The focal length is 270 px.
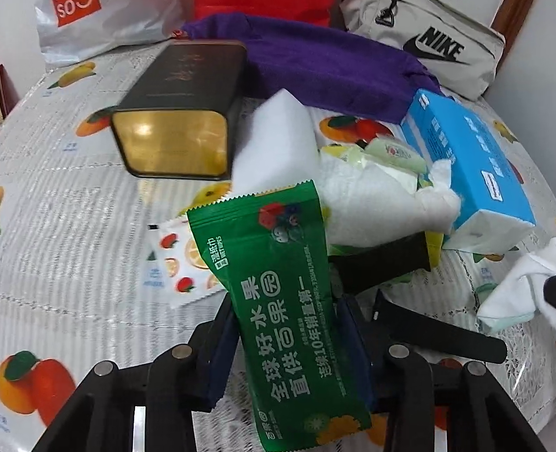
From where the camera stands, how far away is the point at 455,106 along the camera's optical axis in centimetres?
21.2

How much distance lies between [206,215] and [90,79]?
0.330 meters

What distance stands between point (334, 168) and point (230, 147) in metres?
0.071

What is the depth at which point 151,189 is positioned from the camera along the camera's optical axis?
18.0 cm

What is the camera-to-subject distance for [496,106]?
19.94 inches

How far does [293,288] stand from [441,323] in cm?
11.3

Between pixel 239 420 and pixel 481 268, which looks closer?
pixel 239 420

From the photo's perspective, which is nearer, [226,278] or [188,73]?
[226,278]

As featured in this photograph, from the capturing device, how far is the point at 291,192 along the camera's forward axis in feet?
0.365

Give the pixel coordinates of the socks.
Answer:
(523, 282)

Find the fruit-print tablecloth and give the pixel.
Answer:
(52,233)

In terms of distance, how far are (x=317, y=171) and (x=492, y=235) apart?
15.3 centimetres

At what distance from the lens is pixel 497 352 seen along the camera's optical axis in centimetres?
13.4

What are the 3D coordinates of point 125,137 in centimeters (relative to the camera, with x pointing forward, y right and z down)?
(15.2, -10.2, -5.9)

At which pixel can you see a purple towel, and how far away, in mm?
[329, 53], 349 mm

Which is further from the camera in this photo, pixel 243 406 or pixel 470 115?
pixel 470 115

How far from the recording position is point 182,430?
0.155ft

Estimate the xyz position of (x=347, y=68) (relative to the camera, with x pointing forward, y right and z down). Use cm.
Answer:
(32.4, 9.4, -22.1)

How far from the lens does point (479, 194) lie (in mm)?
149

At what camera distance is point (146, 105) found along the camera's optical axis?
0.450ft

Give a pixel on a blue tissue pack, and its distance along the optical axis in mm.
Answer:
(470, 163), 165 mm
